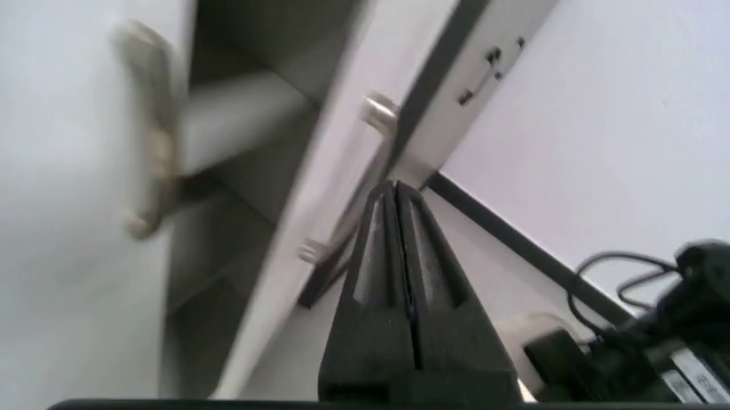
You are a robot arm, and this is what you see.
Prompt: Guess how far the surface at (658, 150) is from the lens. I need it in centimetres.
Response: 97.1 cm

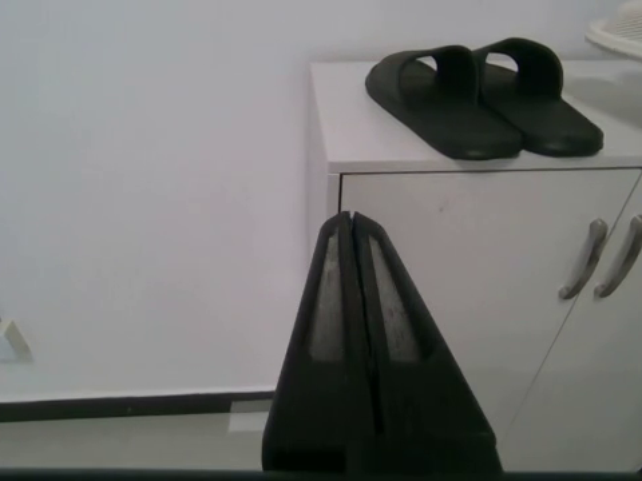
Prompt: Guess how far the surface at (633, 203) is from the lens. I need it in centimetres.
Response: 30.9 cm

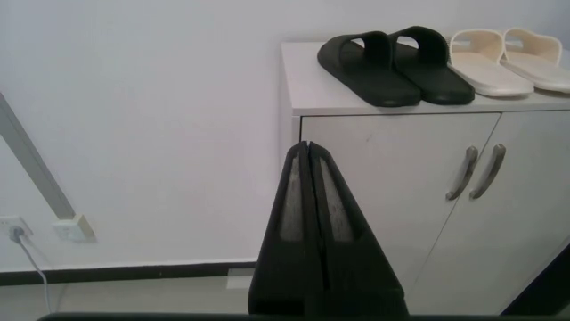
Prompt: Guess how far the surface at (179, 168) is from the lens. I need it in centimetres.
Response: 58.1 cm

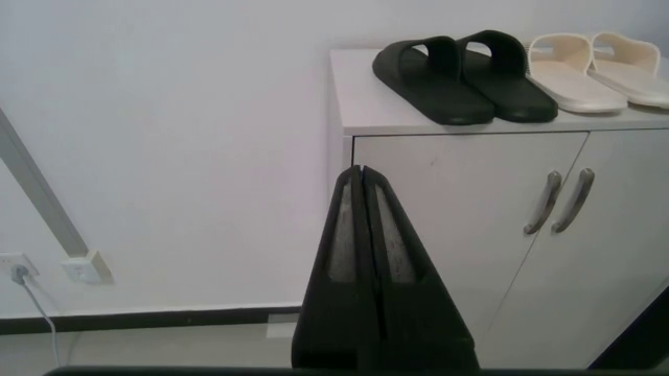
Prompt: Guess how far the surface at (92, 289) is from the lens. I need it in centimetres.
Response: 69.7 cm

